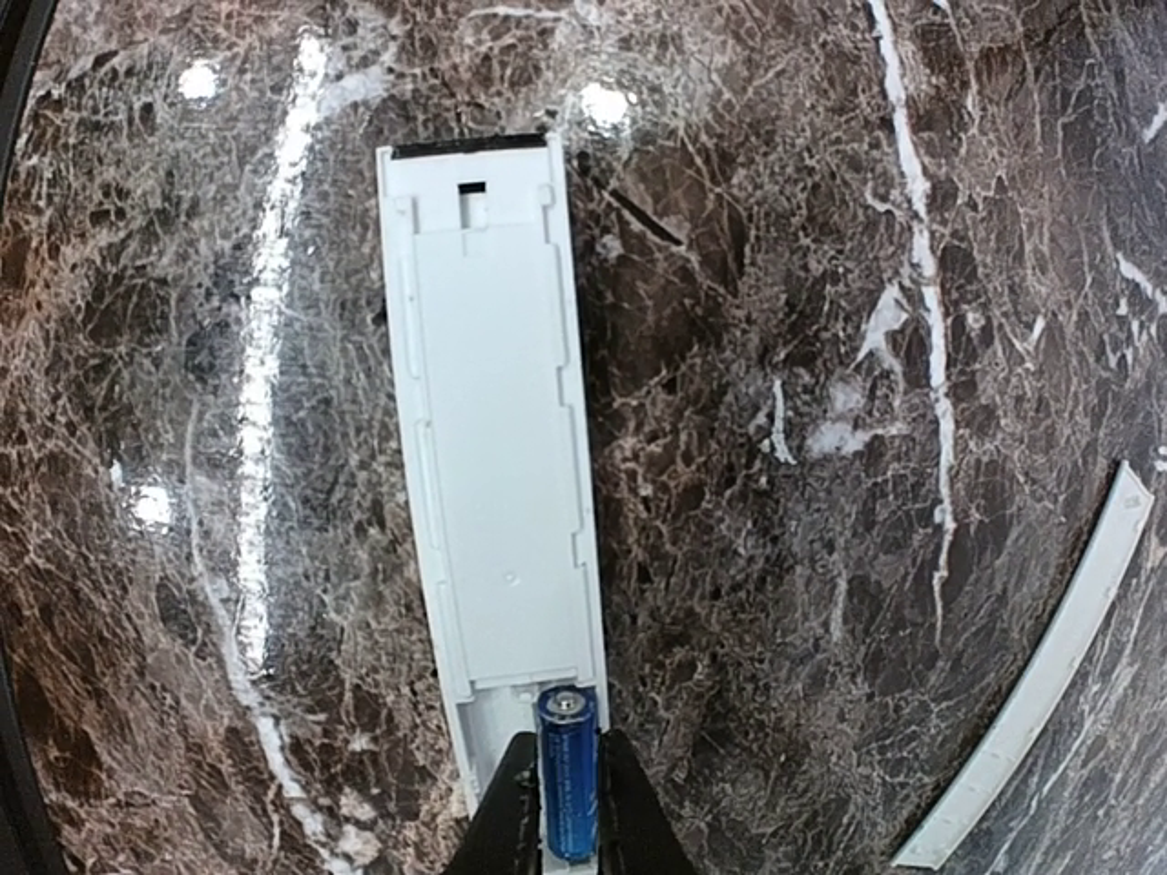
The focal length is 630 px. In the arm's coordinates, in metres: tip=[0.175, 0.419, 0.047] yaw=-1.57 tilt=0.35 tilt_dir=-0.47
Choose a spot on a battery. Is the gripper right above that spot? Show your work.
Battery: pixel (569, 724)
Spot straight below the gripper: (568, 755)
Error right in the image ≈ -0.001 m
Error up in the image ≈ 0.011 m
Image right, in the arm's axes = (cos(yaw), sin(yaw)) = (cos(-1.57), sin(-1.57)) = (0.001, -1.000)
Image up, in the arm's axes = (-sin(yaw), cos(yaw)) = (1.000, 0.001)
Move = error right · image right + error up · image up = -0.001 · (0.001, -1.000) + 0.011 · (1.000, 0.001) = (0.011, 0.001) m
Goal = tip + move = (0.175, 0.419) + (0.011, 0.001) = (0.186, 0.420) m
Distance to move = √(0.011² + 0.001²) = 0.011 m
Lined up (within 0.02 m)? 0.011 < 0.02, so yes
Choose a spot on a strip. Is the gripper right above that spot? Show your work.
Strip: pixel (1034, 697)
Spot straight below the gripper: (568, 755)
Error right in the image ≈ 0.155 m
Error up in the image ≈ -0.039 m, after correcting for the viewing angle (in raw pixels, the point is above the landing spot)
Image right, in the arm's axes = (cos(yaw), sin(yaw)) = (cos(-1.57), sin(-1.57)) = (0.001, -1.000)
Image up, in the arm's axes = (-sin(yaw), cos(yaw)) = (1.000, 0.001)
Move = error right · image right + error up · image up = 0.155 · (0.001, -1.000) + (-0.039) · (1.000, 0.001) = (-0.039, -0.155) m
Goal = tip + move = (0.175, 0.419) + (-0.039, -0.155) = (0.136, 0.264) m
Distance to move = √((-0.039)² + (-0.155)²) = 0.160 m
Lined up (within 0.02 m)? 0.160 ≥ 0.02, so no
